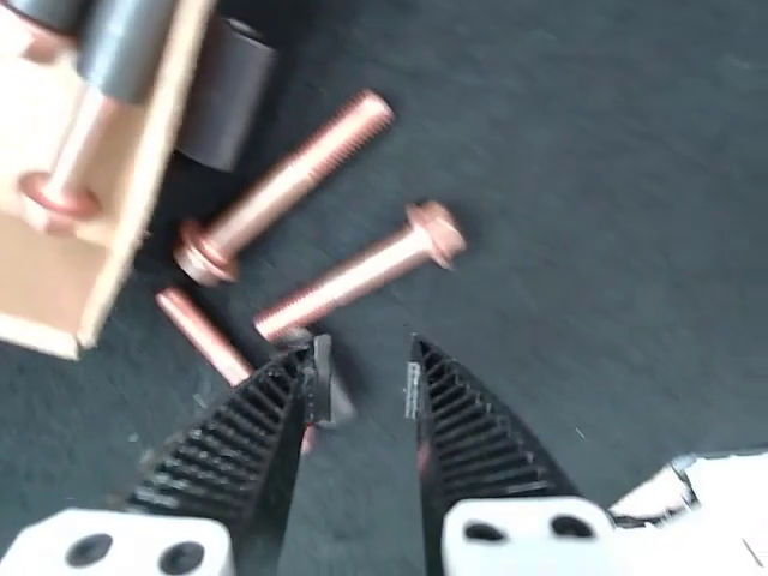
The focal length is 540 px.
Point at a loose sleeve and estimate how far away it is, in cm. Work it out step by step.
Location: (225, 94)
Endpoints: (202, 165), (248, 25)
Span in the image = sqrt((248 - 202)**2 + (165 - 25)**2) = 147 px
Real span ~ 3.7 cm
Depth = focal length * real span / span in the image = 540 * 3.7 / 147 = 13.6 cm
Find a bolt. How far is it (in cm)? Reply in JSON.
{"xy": [360, 275], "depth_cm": 16.9}
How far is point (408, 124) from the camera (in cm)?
15.1
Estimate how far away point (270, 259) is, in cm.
16.9
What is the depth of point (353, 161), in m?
0.155
